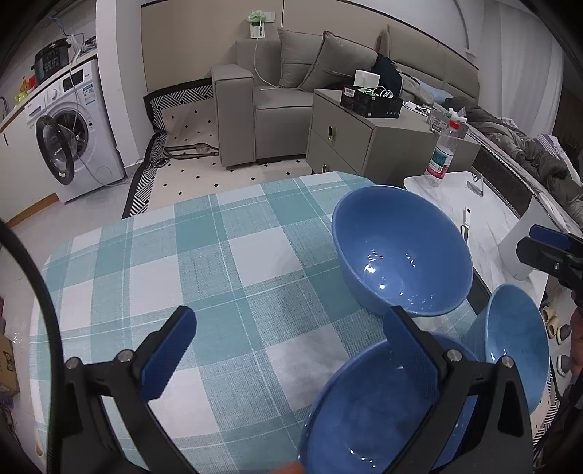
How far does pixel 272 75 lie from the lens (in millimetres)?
1279

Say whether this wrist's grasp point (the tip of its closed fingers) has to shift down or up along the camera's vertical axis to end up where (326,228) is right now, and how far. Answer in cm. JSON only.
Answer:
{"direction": "up", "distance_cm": 5.5}

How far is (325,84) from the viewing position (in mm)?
1124

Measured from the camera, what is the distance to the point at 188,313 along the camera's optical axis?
0.319ft

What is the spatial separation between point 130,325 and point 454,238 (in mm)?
407

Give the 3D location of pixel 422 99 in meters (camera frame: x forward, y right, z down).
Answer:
(1.041, 0.861, -0.925)

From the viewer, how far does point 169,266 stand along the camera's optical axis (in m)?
0.263

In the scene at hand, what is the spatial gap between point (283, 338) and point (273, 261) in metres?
0.098

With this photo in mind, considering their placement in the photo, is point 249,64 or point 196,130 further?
point 196,130

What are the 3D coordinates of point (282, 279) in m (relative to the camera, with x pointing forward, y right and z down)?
(0.265, -0.009, 0.045)

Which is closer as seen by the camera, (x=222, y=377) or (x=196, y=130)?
(x=222, y=377)

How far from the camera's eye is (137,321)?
8.26 inches

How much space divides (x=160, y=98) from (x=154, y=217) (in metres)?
1.579

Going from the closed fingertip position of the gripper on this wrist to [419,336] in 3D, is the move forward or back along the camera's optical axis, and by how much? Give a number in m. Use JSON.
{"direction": "back", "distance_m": 0.055}

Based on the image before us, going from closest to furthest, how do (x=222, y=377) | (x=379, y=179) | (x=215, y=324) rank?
(x=222, y=377) → (x=215, y=324) → (x=379, y=179)

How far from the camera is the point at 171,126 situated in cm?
145.3

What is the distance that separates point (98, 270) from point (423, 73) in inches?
104.66

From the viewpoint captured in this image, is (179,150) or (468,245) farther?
(179,150)

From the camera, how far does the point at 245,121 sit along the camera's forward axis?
979 millimetres

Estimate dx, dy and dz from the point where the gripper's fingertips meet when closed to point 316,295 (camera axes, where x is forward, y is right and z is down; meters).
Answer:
(0.123, 0.031, 0.027)

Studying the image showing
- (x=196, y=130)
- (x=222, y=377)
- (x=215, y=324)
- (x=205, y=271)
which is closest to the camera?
(x=222, y=377)

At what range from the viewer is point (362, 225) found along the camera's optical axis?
0.860 ft

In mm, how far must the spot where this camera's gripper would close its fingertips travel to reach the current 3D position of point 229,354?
125

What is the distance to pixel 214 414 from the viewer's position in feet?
0.525

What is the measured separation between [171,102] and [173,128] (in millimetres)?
240

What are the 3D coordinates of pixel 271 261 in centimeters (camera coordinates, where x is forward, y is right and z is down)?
(28.0, -2.3, 2.4)

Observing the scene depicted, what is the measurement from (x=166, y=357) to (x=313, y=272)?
0.216m
